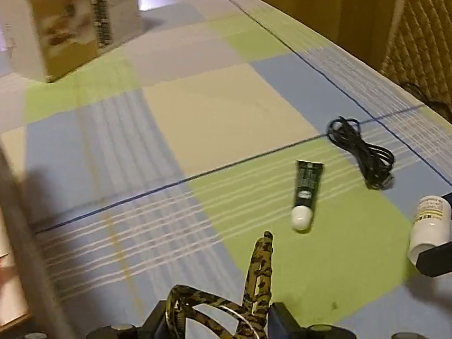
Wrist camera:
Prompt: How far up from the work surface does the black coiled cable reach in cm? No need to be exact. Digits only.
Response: 2

